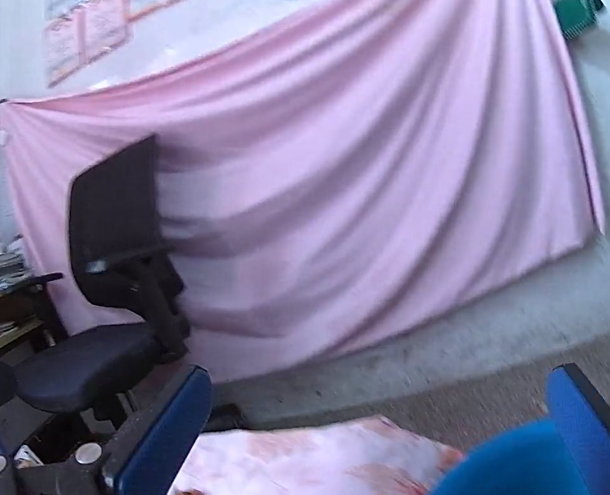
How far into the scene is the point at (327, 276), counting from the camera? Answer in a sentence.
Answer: From the viewpoint of this photo, the point at (327, 276) is 107.9 cm away.
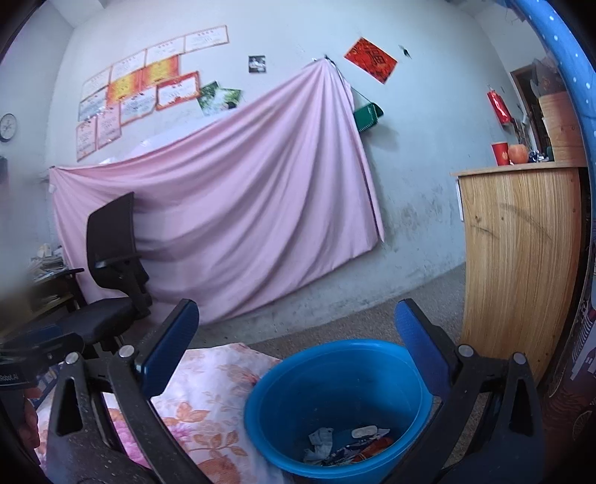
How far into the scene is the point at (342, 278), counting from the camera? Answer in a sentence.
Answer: From the viewpoint of this photo, the point at (342, 278) is 126.0 cm away.
